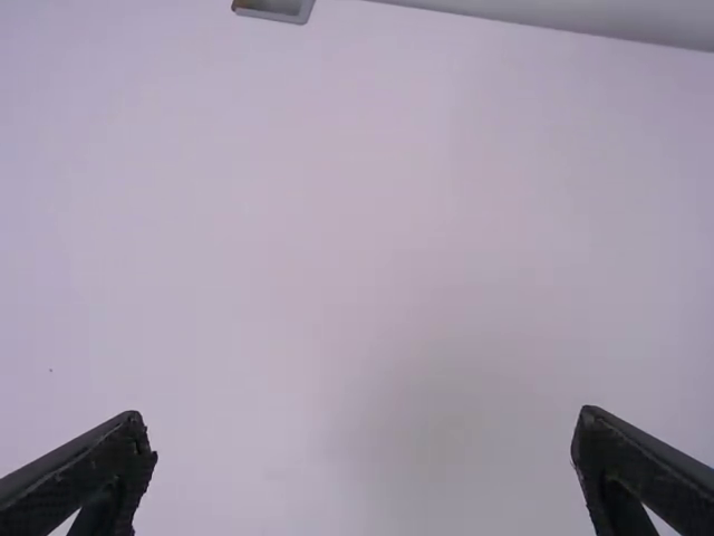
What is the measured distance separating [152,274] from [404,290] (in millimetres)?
167

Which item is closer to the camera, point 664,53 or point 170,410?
point 170,410

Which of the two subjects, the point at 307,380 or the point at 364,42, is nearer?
the point at 307,380

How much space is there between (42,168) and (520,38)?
36.3 centimetres

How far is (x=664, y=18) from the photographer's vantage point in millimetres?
308

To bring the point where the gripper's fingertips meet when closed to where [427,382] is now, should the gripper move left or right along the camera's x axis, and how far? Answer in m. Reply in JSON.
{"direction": "right", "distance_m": 0.040}

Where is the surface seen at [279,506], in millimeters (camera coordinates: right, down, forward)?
(-45, 133, 248)

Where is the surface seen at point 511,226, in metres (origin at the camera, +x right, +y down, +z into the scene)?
(0.098, -0.030, 0.279)

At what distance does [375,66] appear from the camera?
31.9 cm

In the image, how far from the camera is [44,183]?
31.6 cm

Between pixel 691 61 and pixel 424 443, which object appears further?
pixel 691 61

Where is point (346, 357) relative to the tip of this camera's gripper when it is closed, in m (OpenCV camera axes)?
(-0.008, 0.017, 0.171)

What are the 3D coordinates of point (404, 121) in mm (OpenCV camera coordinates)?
(32, -106, 305)

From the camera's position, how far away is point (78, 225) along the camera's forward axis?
1.000 feet

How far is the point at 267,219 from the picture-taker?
29.4 centimetres

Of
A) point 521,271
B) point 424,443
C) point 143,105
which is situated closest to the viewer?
point 424,443

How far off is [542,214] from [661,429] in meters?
0.140

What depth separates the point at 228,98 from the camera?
1.056 ft

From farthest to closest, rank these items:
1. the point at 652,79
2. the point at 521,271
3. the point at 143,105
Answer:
the point at 143,105, the point at 652,79, the point at 521,271

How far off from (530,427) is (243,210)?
0.224m

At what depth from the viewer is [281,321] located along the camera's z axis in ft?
0.904

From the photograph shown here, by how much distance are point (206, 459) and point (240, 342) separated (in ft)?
0.233

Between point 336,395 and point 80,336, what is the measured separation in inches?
6.80

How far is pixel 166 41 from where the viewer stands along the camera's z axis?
1.116 feet

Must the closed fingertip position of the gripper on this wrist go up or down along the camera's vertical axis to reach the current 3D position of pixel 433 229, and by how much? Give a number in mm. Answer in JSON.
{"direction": "up", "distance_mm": 63}

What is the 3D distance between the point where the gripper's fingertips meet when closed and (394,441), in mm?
170

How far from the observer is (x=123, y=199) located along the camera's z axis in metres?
0.307
